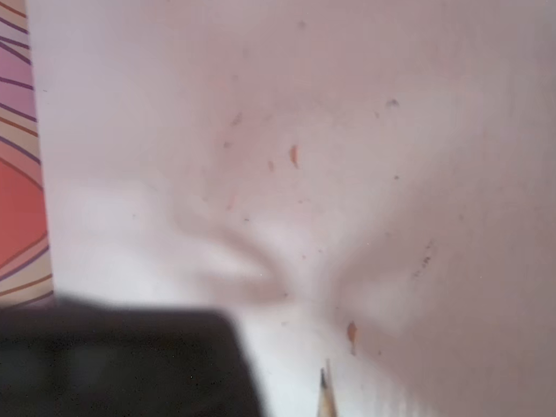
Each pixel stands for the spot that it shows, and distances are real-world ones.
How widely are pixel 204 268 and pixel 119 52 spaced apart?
5.50 inches

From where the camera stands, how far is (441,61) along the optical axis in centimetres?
10.0

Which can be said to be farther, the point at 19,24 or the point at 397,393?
the point at 19,24

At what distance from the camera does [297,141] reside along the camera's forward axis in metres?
0.135

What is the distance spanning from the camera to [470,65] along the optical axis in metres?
0.095

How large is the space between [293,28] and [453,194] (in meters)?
0.080

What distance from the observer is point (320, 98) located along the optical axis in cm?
12.8

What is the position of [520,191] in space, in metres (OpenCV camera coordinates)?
(0.060, -0.004, 0.086)

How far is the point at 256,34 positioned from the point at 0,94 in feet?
1.219

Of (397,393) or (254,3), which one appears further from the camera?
(254,3)

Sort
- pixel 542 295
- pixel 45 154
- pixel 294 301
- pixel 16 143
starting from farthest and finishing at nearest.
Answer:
pixel 16 143 → pixel 45 154 → pixel 294 301 → pixel 542 295

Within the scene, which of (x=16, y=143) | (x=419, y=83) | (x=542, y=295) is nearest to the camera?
(x=542, y=295)

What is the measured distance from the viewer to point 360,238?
0.117m

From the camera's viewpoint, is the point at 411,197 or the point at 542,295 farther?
the point at 411,197

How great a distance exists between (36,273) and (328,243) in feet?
1.299

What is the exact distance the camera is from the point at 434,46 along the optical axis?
0.101 metres

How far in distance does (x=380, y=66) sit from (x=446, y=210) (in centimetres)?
4.6

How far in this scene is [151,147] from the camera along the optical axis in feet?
0.685

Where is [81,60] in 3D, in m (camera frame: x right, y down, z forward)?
(-0.137, -0.095, 0.271)

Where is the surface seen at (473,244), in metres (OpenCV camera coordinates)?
(0.052, 0.009, 0.094)

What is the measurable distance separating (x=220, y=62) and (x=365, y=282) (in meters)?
0.109

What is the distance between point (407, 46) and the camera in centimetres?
10.7

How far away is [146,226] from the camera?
21.5 centimetres
